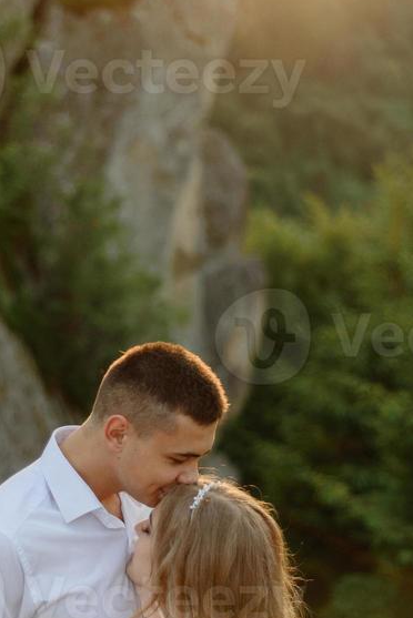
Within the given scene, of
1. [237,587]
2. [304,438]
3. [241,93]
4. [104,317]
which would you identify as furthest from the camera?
[241,93]

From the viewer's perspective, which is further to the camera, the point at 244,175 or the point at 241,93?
the point at 241,93

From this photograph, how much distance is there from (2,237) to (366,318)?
4597mm

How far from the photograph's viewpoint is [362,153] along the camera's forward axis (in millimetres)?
42203

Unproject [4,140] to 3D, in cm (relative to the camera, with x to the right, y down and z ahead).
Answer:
(-208, -174, 1108)

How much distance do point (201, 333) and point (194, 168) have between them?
100 inches

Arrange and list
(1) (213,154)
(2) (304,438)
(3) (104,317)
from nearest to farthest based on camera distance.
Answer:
(3) (104,317) < (2) (304,438) < (1) (213,154)

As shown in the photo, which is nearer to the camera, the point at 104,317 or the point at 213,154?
the point at 104,317

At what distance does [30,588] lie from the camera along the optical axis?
2.62 metres

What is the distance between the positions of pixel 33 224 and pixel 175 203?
164 inches

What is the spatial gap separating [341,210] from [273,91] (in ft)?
66.2

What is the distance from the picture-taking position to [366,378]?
13186 millimetres

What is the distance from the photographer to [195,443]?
9.49 ft

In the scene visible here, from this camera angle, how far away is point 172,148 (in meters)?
14.7

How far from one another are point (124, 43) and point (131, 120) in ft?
3.12

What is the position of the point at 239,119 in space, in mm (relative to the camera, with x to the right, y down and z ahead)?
(1188, -6941, 39612)

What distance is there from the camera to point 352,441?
1434 centimetres

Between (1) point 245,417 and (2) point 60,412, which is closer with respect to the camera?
(2) point 60,412

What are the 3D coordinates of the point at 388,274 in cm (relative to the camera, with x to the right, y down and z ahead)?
(232, -44, 1384)

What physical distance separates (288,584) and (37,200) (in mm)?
8986

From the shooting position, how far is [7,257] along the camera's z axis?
444 inches

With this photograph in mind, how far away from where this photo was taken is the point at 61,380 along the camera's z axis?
38.8 ft

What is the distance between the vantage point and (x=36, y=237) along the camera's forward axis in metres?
11.5
